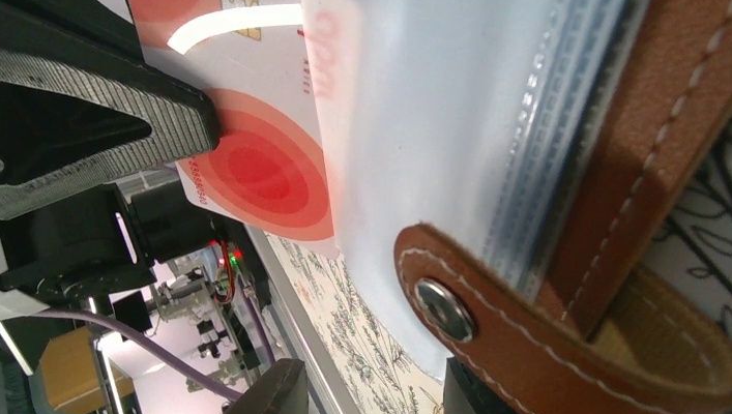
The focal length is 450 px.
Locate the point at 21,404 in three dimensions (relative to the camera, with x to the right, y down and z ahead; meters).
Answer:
(-3.282, 1.876, 4.176)

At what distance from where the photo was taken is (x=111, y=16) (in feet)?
0.36

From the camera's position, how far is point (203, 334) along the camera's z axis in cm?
359.3

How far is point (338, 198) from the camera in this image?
0.363 ft

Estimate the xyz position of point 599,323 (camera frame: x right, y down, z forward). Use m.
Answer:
(0.030, 0.015, 0.055)

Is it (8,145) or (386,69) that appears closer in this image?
(386,69)

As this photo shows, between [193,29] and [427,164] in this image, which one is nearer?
[427,164]

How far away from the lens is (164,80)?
104 mm

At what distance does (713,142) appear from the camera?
41mm

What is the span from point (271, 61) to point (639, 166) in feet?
0.25

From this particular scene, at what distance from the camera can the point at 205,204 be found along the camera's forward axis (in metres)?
0.14

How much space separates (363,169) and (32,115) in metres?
0.10

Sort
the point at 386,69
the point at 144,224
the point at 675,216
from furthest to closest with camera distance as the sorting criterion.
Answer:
the point at 144,224 > the point at 386,69 > the point at 675,216

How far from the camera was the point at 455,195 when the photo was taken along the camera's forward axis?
68mm

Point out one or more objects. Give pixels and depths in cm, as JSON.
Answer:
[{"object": "white card", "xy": [264, 168], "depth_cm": 11.9}, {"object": "metal snap", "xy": [443, 309], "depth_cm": 5.5}, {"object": "strap", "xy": [554, 354], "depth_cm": 4.8}]

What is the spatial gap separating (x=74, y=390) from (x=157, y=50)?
14.024 feet

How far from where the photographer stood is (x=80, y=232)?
1.039ft

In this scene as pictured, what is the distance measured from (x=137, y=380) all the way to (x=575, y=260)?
435.6cm
